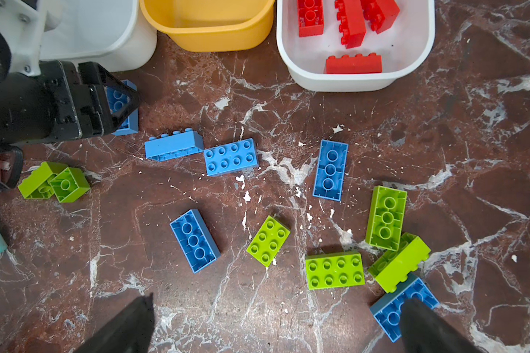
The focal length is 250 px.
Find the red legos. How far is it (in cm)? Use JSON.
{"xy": [347, 11], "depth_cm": 30.3}
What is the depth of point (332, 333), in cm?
29.7
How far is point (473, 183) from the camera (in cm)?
30.1
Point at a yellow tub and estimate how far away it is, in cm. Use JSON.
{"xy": [211, 37], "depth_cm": 29.8}
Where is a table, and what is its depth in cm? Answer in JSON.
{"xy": [525, 134], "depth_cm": 30.1}
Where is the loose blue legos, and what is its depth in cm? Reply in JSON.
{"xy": [331, 168], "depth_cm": 30.4}
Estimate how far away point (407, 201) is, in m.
0.306
